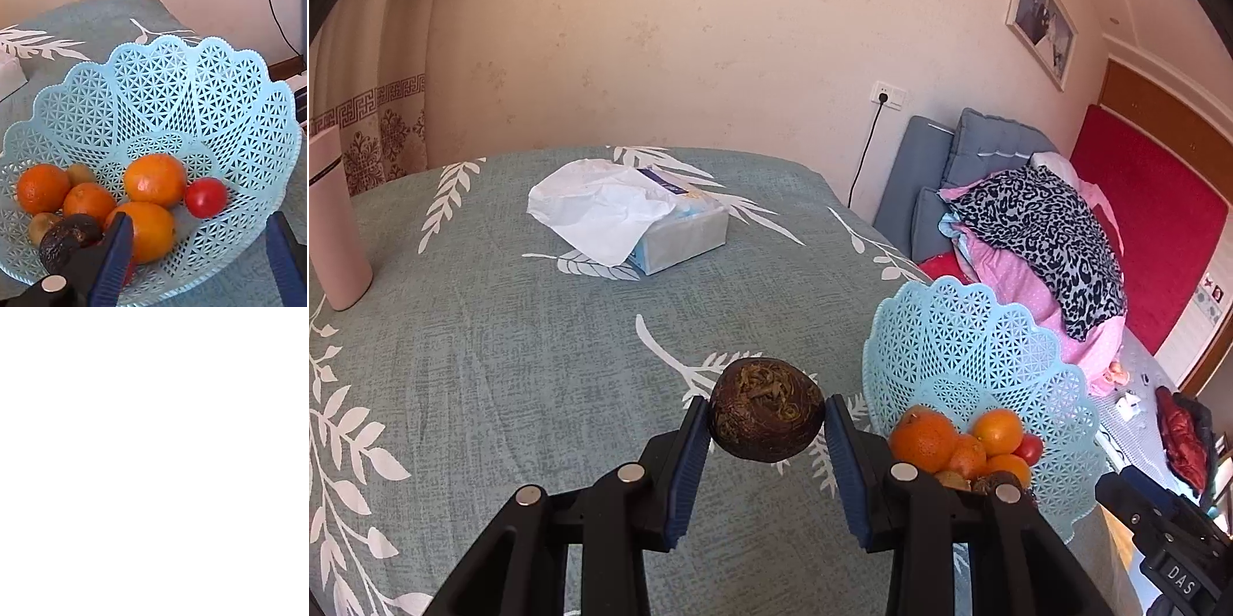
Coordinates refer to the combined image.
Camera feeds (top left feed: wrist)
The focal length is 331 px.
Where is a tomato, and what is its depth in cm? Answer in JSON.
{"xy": [206, 197], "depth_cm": 19.9}
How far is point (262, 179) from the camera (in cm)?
19.3
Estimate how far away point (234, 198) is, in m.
0.206
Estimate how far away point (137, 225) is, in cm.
18.0
